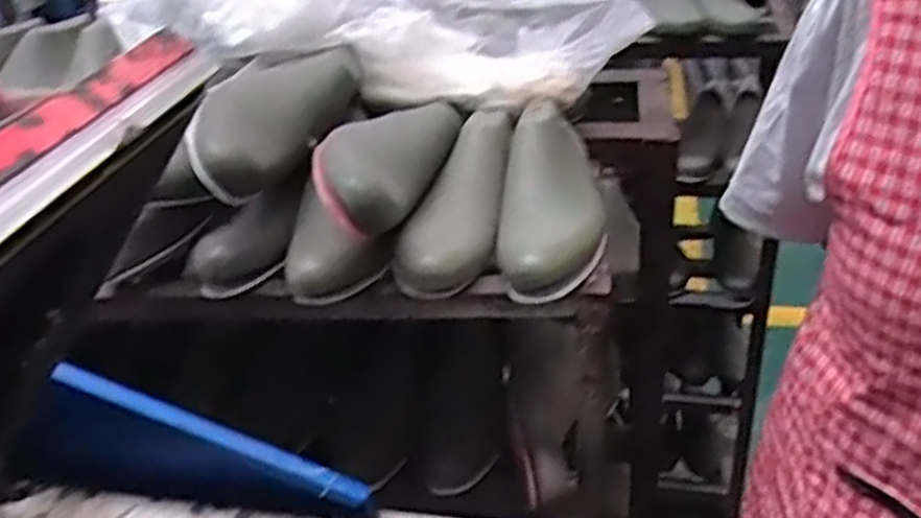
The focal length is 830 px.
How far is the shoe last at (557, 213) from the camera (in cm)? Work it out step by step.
Endpoints: (550, 100), (523, 302)
Actual size ≈ 18.5 cm
Size in pixels = √((550 − 523)² + (302 − 100)²) = 204 px
Depth = focal length × actual size ÷ size in pixels = 830 × 18.5 ÷ 204 = 75.3 cm
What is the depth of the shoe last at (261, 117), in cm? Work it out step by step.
Endpoints: (191, 168), (356, 62)
Actual size ≈ 17.5 cm
Size in pixels = √((356 − 191)² + (168 − 62)²) = 196 px
Depth = focal length × actual size ÷ size in pixels = 830 × 17.5 ÷ 196 = 74.1 cm
